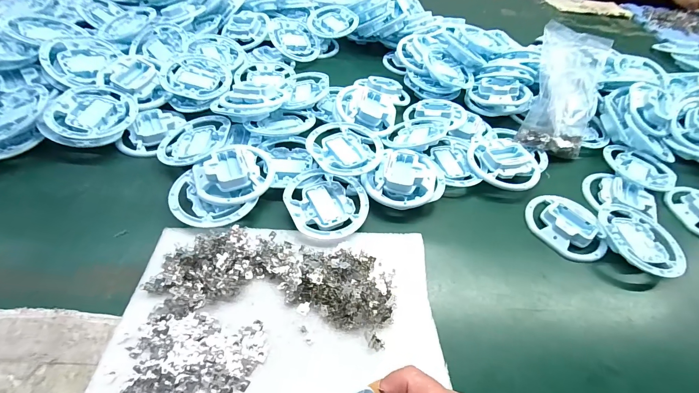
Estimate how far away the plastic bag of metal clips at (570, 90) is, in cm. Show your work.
Endpoints: (583, 33), (551, 153)
Actual span ≈ 20.0 cm
Apparent span = √((583 - 551)² + (153 - 33)²) = 124 px
Focal length ≈ 320 px
Depth = focal length · actual span / apparent span = 320 · 20.0 / 124 = 51.6 cm
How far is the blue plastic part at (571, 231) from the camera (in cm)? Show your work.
Endpoints: (530, 200), (603, 256)
Actual span ≈ 12.1 cm
Apparent span = √((603 - 530)² + (256 - 200)²) = 92 px
Depth = focal length · actual span / apparent span = 320 · 12.1 / 92 = 42.1 cm
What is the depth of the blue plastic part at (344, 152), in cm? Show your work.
Endpoints: (305, 146), (383, 146)
Actual span ≈ 10.9 cm
Apparent span = 383 - 305 = 78 px
Depth = focal length · actual span / apparent span = 320 · 10.9 / 78 = 44.7 cm
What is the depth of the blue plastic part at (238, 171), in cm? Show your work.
Endpoints: (191, 170), (275, 171)
Actual span ≈ 10.7 cm
Apparent span = √((275 - 191)² + (171 - 170)²) = 84 px
Depth = focal length · actual span / apparent span = 320 · 10.7 / 84 = 40.8 cm
